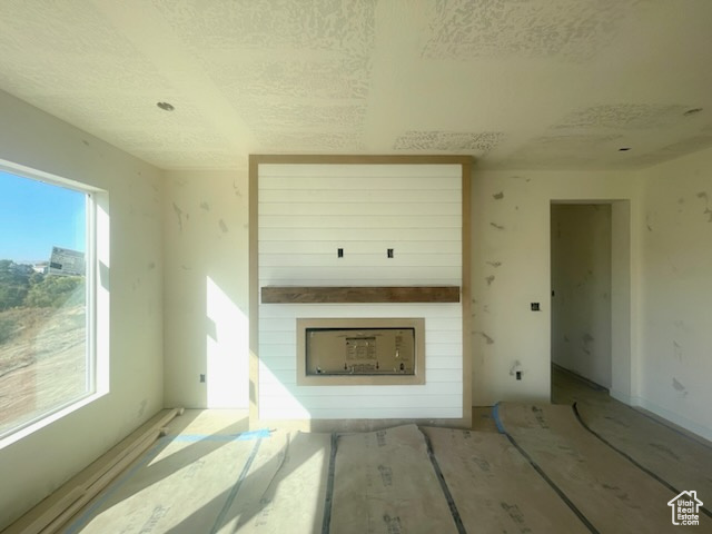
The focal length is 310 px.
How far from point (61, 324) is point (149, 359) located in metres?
0.88

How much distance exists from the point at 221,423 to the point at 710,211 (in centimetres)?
468

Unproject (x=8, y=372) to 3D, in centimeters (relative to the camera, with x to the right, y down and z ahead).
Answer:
(-209, 63, 186)

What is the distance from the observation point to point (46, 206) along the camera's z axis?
83.7 inches

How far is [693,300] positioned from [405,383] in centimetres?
265

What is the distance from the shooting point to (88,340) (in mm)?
2469

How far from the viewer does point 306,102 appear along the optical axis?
184 centimetres

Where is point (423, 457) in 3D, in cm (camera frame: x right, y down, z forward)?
(51, 144, 232)

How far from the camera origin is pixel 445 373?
2787 millimetres

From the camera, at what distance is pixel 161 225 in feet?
10.4

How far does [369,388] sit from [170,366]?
209 centimetres

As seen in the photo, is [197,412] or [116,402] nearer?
[116,402]

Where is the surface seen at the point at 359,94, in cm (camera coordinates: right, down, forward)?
(2, -98, 174)

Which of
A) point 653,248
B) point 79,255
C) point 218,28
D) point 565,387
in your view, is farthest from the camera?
point 565,387

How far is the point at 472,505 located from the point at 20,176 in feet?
11.3

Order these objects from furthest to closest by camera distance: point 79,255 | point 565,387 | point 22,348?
point 565,387, point 79,255, point 22,348

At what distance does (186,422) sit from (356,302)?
2006mm

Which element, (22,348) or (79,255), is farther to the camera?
(79,255)

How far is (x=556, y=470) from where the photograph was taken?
86.4 inches

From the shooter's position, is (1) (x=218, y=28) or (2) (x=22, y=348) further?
(2) (x=22, y=348)

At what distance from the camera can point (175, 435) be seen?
2.69m

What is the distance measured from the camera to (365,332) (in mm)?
2779

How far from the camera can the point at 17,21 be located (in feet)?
4.01
